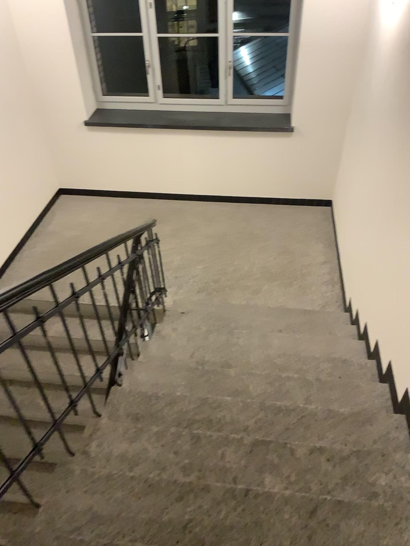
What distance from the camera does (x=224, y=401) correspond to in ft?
8.16

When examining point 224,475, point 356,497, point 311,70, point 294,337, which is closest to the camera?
point 356,497

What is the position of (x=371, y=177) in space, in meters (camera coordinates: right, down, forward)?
(1.26, -0.68, 3.40)

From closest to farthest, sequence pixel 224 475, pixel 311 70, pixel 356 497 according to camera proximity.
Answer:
pixel 356 497 → pixel 224 475 → pixel 311 70

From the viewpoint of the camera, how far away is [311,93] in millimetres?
4707

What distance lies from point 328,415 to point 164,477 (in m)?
0.94

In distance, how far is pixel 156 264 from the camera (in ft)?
12.0

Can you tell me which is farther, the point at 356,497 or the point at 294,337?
the point at 294,337

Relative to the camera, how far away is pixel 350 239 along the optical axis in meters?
3.68

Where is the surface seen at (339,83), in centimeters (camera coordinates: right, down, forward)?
(138, -188, 461)

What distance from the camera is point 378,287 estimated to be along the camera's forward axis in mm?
3127

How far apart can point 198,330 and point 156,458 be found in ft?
5.19

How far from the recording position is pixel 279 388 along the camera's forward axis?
2.63 m

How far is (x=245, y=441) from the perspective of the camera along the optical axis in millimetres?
2135

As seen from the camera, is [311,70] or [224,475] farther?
[311,70]

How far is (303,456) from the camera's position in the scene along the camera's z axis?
80.1 inches

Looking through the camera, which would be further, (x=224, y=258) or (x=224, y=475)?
(x=224, y=258)

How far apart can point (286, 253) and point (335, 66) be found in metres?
1.94

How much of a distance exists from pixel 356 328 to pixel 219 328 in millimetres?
1033

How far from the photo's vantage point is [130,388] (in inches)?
101

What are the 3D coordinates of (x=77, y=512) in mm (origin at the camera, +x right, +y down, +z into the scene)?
(-481, 927, 1709)

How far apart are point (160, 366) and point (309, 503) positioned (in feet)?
4.49

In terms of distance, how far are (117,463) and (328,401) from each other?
3.92 ft
